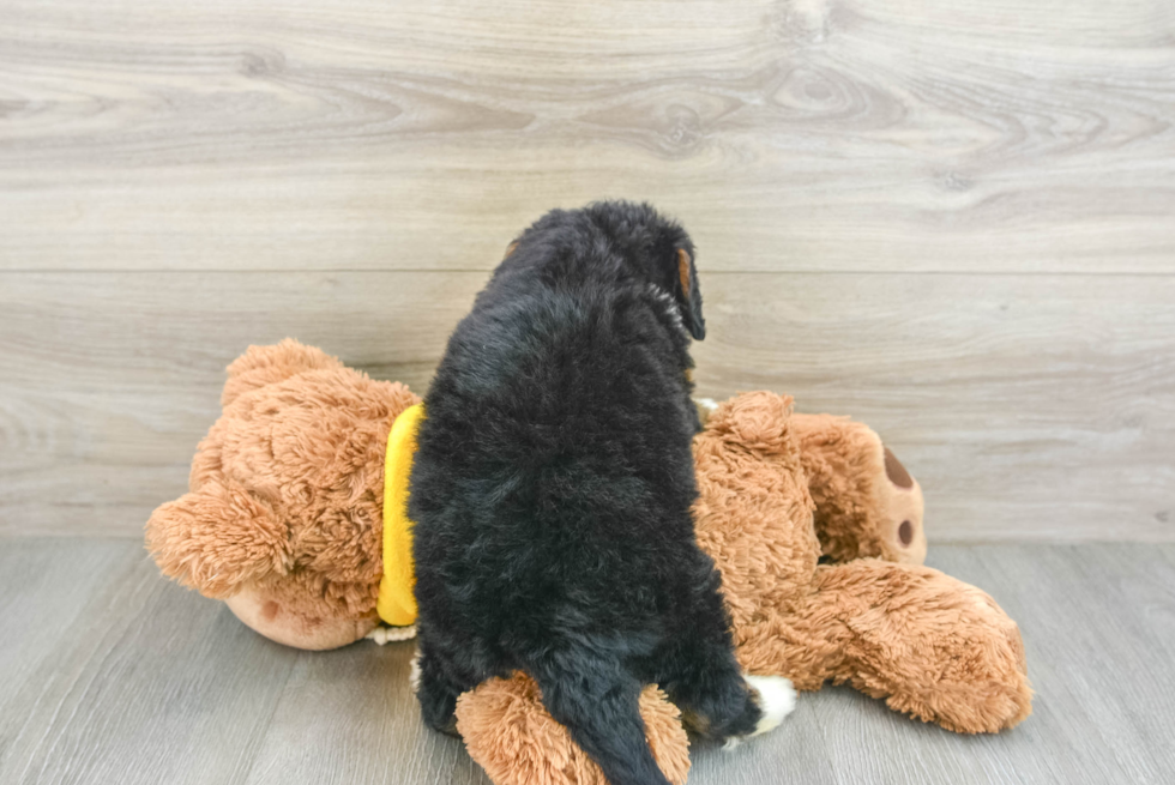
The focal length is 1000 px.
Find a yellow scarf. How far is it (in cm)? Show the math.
Position in the image: (399, 521)
Opposite edges: (395, 625), (409, 406)
Span in pixels = √((409 − 395)² + (625 − 406)²) = 219 px
True span ≈ 13.0 cm
Distance = focal length × true span ÷ span in pixels = 1000 × 13.0 ÷ 219 = 59.4 cm
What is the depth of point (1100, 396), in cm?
74.4
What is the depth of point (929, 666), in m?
0.584
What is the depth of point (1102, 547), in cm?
78.4
